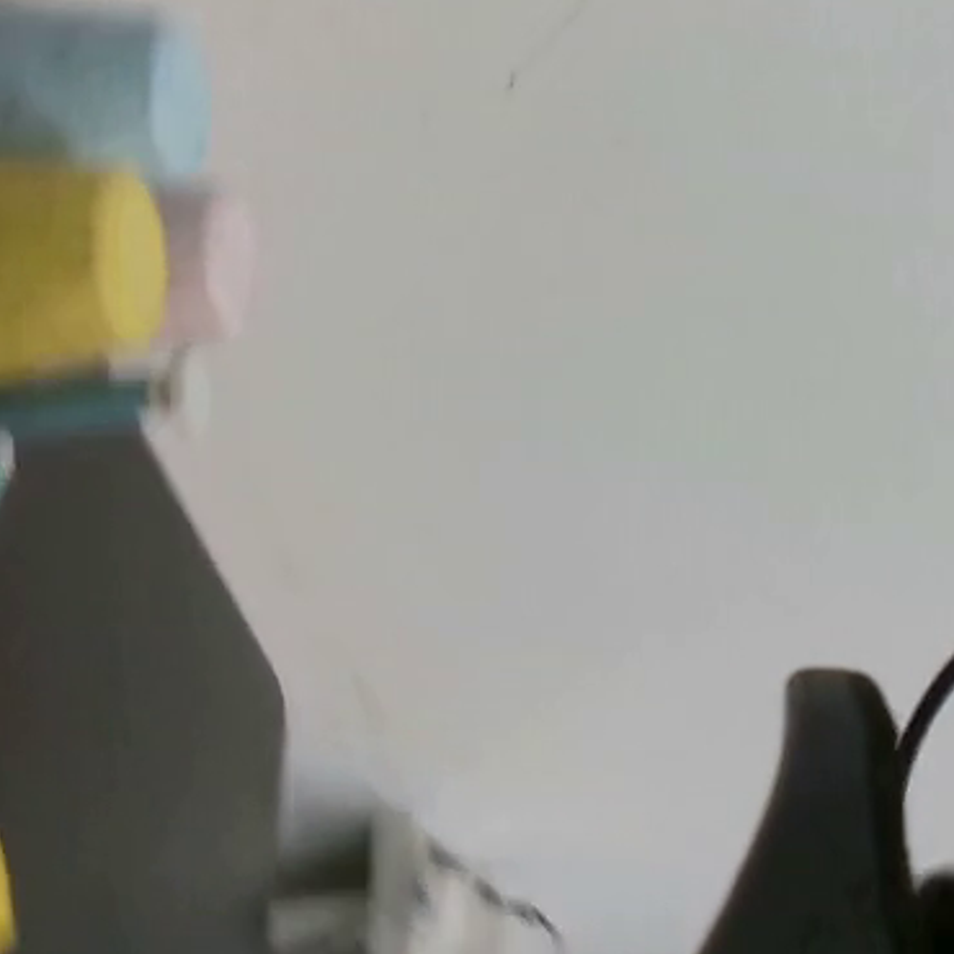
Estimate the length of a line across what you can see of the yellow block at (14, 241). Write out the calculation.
True span ≈ 7.4 cm
Edge pixels: (14, 163), (14, 377)
Span in pixels = 377 - 163 = 214 px
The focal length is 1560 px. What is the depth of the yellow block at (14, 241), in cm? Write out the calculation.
Distance = focal length · true span / span in pixels = 1560 · 7.4 / 214 = 53.9 cm
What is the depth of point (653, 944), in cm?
144.6
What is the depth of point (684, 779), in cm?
122.4
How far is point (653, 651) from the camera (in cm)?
109.7
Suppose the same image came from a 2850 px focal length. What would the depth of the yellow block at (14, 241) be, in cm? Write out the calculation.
Distance = focal length · true span / span in pixels = 2850 · 7.4 / 214 = 98.6 cm
